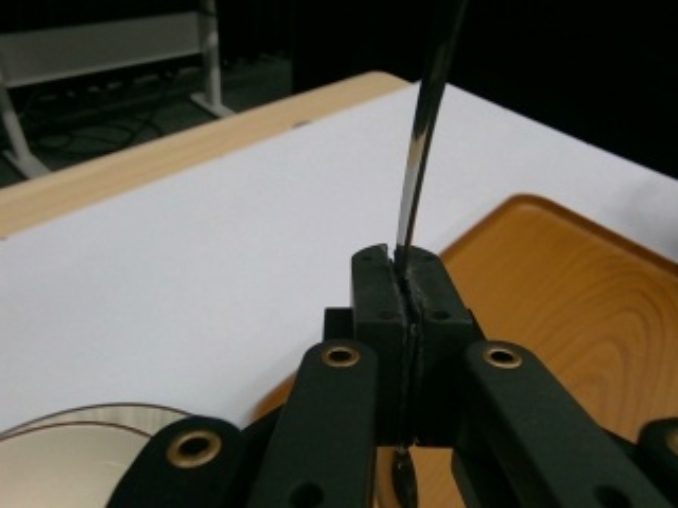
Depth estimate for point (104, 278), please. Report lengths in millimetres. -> 334
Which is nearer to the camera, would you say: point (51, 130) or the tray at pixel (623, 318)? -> tray at pixel (623, 318)
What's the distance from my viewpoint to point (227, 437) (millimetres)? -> 59
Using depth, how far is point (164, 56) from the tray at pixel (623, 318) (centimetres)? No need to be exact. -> 180
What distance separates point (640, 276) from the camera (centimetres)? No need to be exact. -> 40
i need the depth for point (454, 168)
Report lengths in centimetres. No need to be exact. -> 51
